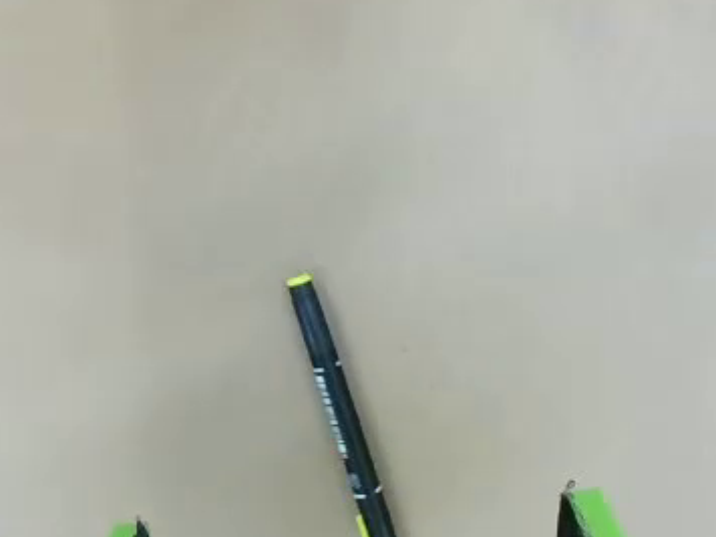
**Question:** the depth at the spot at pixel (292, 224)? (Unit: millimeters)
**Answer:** 266mm

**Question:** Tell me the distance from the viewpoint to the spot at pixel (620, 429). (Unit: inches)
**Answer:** 10.5in

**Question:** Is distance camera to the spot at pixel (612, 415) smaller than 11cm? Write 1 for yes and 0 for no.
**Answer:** 0

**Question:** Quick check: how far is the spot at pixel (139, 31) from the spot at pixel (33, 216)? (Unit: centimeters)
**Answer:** 8.5cm

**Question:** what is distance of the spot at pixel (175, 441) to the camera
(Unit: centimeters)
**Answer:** 27.7cm

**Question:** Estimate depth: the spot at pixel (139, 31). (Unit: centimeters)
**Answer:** 26.2cm

